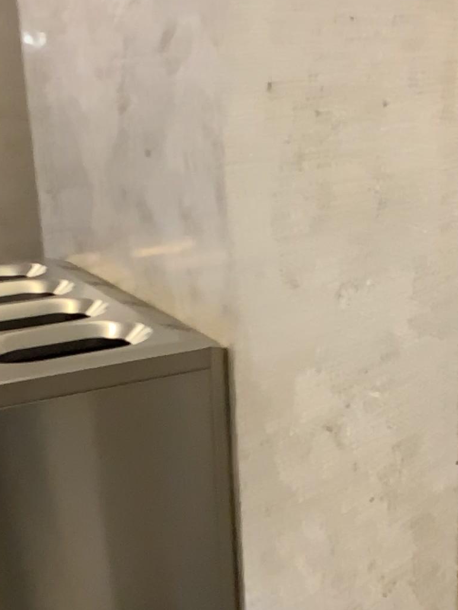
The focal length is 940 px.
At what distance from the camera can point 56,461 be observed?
1.78m

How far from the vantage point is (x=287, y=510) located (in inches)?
52.9

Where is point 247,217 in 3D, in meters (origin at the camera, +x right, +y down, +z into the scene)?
(0.03, -0.12, 1.31)

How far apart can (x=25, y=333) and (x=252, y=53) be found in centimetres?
99

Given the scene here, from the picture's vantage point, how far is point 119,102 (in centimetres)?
224

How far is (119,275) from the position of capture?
2.42m

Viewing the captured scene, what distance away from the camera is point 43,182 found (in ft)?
9.63

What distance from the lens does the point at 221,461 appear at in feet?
6.42

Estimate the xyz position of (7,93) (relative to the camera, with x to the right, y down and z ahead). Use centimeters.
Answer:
(-109, -104, 468)

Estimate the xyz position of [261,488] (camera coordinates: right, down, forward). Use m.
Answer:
(0.05, 0.28, 1.41)

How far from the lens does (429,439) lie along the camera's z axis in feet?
3.31

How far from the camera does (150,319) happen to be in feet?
7.46

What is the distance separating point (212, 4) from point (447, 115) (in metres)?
0.61

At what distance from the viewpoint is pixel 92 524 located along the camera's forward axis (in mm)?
1842
